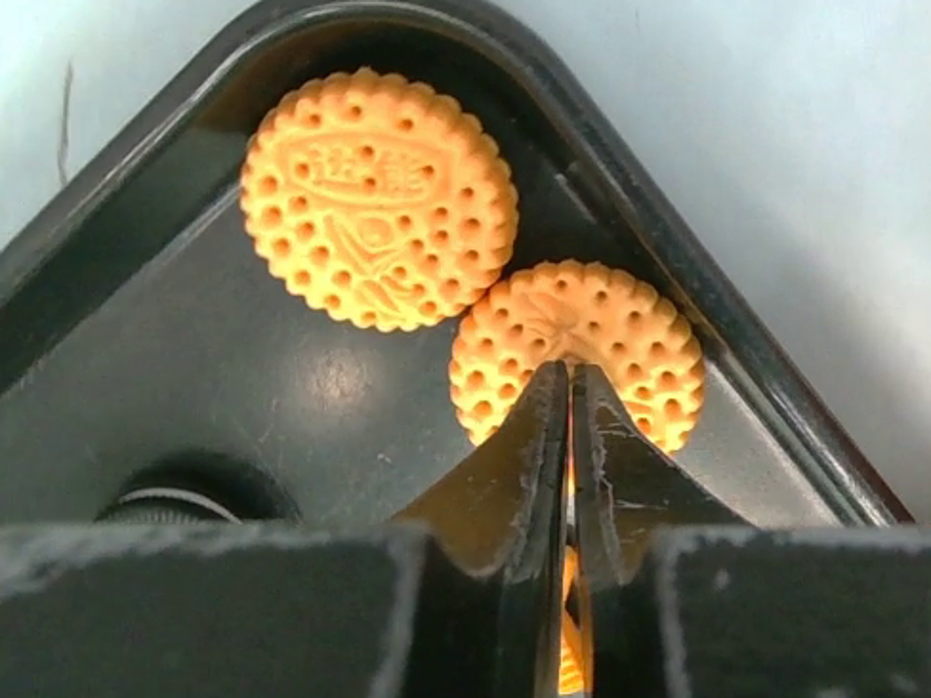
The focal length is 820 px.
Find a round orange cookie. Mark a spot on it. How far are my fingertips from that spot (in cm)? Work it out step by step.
Where the fingertips would meet: at (569, 381), depth ≈ 14.9 cm
Round orange cookie: at (380, 195), depth ≈ 13.5 cm
Ahead = object depth - fingertip depth = 13.5 - 14.9 = -1.4 cm
Right of the fingertips ≈ -3.1 cm
Down from the fingertips ≈ -3.2 cm
Distance = √(ahead² + right² + down²) = √((-1.4)² + (-3.1)² + (-3.2)²) = 4.7 cm
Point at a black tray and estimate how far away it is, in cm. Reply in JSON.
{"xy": [121, 355], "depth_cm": 16.7}
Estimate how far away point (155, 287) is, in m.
0.160
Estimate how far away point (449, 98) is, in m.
0.137
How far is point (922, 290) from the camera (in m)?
0.149
